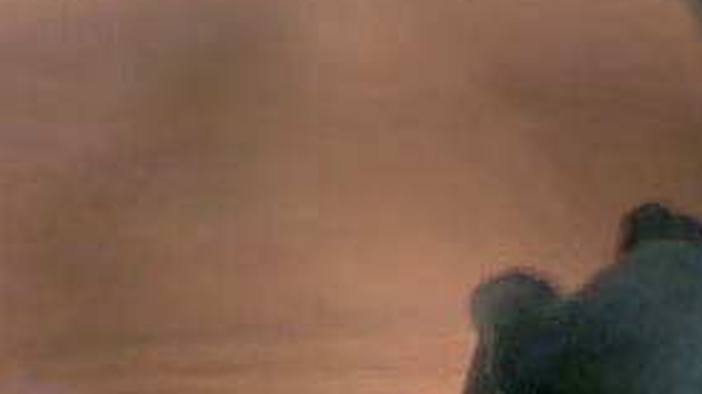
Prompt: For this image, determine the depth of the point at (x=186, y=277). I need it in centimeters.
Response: 51.7 cm

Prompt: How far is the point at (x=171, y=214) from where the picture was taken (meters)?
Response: 0.531 m

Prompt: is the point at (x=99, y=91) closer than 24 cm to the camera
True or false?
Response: false

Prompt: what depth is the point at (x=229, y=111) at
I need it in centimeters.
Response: 52.8 cm

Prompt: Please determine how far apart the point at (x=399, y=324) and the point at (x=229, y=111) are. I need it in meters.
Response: 0.176 m

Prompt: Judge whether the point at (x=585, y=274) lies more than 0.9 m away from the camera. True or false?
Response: false

